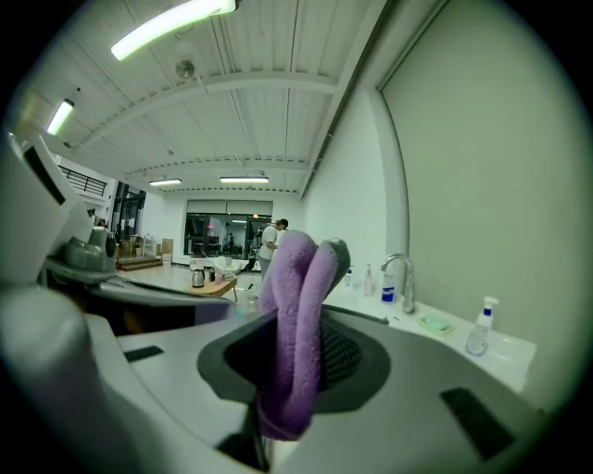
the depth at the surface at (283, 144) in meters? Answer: It's roughly 2.33 metres from the lens.
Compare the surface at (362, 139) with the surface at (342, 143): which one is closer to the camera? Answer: The surface at (362, 139) is closest.
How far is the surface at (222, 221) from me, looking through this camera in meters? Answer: The camera is 3.86 metres from the surface at (222, 221).
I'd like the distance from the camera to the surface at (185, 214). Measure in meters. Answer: Around 3.80 metres.
